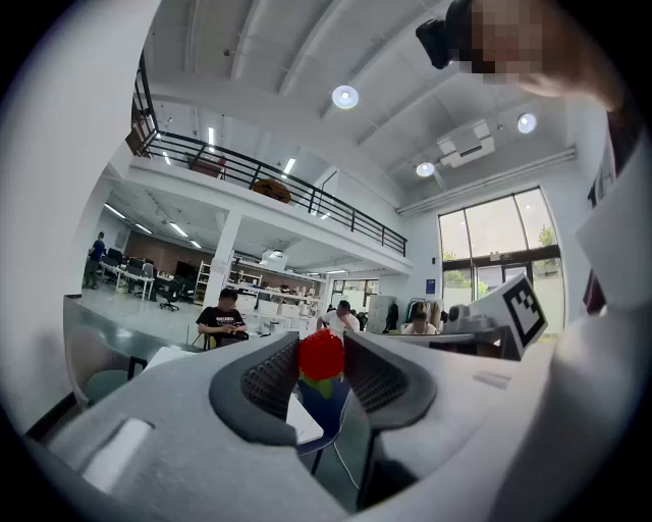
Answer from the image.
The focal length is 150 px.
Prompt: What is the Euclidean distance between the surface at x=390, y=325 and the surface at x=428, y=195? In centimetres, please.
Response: around 482.2 cm

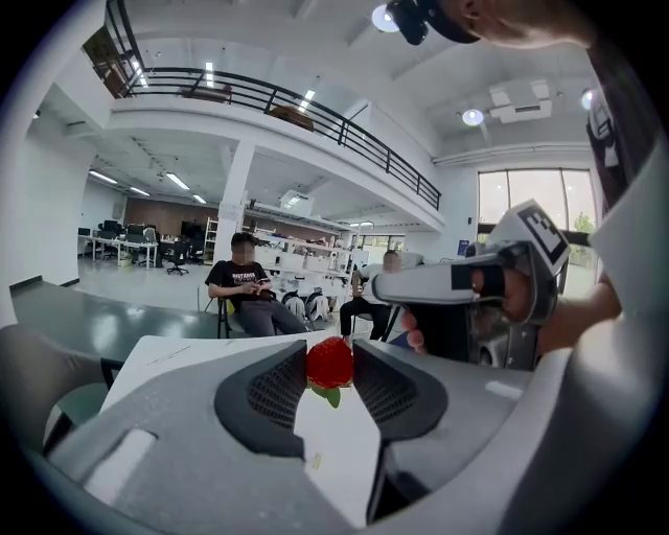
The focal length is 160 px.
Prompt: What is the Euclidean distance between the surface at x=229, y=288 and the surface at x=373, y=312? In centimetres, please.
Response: around 146.1 cm

